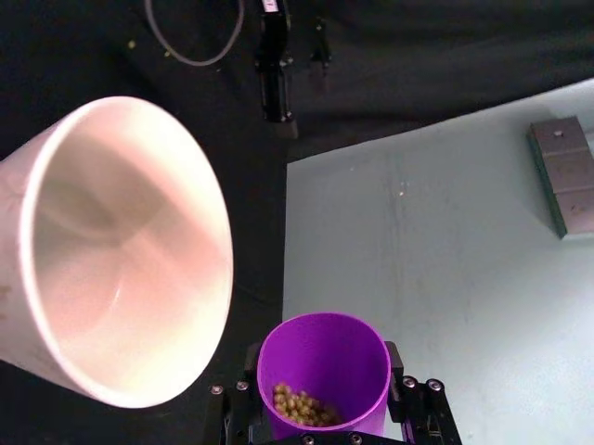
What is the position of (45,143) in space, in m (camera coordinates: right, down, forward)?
(-0.080, -0.025, 0.115)

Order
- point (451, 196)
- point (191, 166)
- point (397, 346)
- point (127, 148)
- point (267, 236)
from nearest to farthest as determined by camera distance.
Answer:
1. point (127, 148)
2. point (191, 166)
3. point (267, 236)
4. point (397, 346)
5. point (451, 196)

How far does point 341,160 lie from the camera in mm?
929

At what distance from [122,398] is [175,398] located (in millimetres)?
174

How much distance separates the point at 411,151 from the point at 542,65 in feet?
1.025

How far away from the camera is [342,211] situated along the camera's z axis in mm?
871

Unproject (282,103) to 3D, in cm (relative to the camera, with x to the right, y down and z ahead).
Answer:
(-1.1, -9.9, 30.1)

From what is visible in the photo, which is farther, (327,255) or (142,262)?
(327,255)

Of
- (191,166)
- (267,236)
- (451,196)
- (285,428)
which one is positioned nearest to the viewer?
(285,428)

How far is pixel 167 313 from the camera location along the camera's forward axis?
0.688ft

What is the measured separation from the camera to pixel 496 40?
2.458ft

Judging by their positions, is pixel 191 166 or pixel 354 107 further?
pixel 354 107

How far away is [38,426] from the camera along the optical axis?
18.3cm

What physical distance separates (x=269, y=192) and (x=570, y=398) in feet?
1.991

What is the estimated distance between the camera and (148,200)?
0.220 m

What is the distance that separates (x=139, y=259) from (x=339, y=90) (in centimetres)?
73.1

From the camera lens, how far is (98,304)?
21.0 cm

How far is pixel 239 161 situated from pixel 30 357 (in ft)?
1.101

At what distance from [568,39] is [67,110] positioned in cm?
91.0

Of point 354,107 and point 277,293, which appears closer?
point 277,293

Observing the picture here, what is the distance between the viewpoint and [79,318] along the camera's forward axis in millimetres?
198

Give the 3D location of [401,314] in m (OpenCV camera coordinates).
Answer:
(0.213, 0.186, 0.739)

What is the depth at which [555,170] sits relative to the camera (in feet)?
2.401
